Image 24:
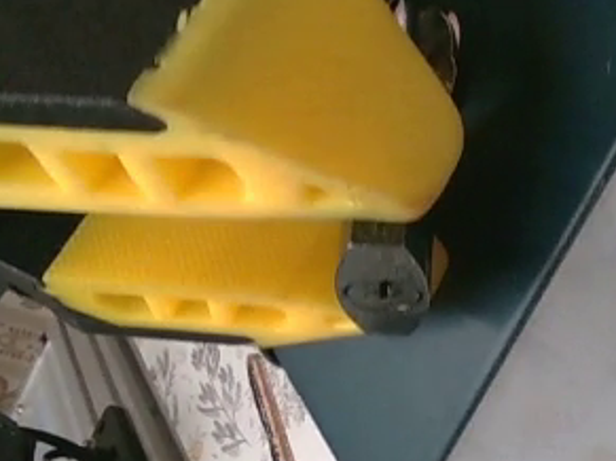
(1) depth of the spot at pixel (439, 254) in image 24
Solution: About 5.1 in.
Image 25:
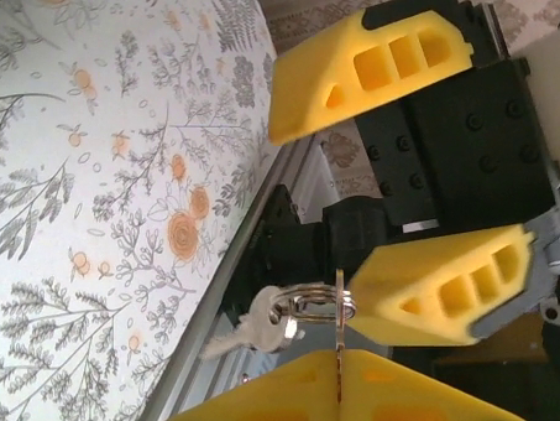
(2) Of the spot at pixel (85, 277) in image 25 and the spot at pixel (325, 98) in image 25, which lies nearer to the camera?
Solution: The spot at pixel (325, 98) in image 25 is nearer the lens.
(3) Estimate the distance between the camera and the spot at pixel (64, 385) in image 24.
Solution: I'd say 26.5 in.
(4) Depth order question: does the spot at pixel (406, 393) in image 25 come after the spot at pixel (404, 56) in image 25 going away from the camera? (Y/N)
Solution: N.
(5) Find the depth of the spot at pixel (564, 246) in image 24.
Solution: Looks like 4.6 in.
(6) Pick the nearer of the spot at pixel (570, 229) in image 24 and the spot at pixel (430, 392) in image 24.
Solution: The spot at pixel (570, 229) in image 24 is in front.
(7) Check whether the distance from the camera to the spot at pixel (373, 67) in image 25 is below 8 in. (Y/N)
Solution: Y.
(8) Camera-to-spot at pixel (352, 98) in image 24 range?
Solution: Approximately 3.9 in.
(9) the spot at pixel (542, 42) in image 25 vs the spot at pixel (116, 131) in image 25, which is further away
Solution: The spot at pixel (116, 131) in image 25 is deeper.
